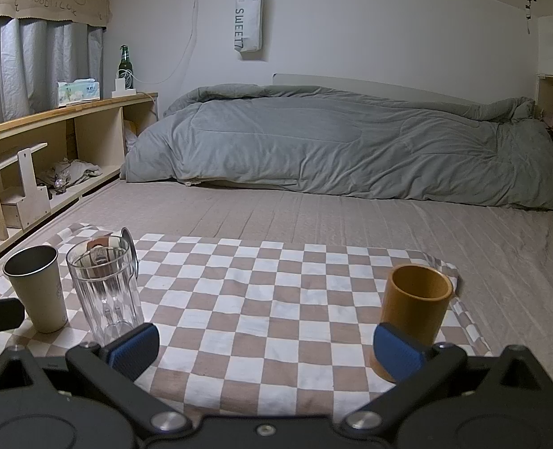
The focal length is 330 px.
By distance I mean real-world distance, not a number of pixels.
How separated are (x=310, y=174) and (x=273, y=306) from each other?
766mm

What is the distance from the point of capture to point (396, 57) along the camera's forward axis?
52.52 inches

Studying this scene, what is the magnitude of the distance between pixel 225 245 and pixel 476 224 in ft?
2.705

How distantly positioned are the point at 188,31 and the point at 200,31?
0.198ft

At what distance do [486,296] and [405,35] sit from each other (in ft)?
4.084

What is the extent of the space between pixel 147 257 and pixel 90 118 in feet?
3.190

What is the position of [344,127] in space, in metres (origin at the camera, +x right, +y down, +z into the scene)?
(0.258, -0.373, 1.224)

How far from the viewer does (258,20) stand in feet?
4.037

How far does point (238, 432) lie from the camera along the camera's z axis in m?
0.051

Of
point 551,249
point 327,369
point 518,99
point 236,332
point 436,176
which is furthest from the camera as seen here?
point 518,99

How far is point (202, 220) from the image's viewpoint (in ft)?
3.064

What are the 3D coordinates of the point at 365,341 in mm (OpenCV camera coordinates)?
(113, 148, 396)

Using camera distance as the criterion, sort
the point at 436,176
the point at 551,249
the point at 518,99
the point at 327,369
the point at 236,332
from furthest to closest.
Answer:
the point at 518,99
the point at 436,176
the point at 551,249
the point at 236,332
the point at 327,369

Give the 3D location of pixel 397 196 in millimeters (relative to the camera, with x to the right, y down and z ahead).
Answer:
(433, -103, 1142)

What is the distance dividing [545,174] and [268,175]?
3.857ft

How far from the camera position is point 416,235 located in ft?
2.867

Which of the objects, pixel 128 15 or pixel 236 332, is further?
pixel 128 15

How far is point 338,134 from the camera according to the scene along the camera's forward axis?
1.198 metres

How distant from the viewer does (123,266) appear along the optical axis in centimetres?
33.0

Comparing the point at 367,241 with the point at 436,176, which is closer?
the point at 367,241

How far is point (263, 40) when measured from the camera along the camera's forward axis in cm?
135.5

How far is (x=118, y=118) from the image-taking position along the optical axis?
1190 millimetres
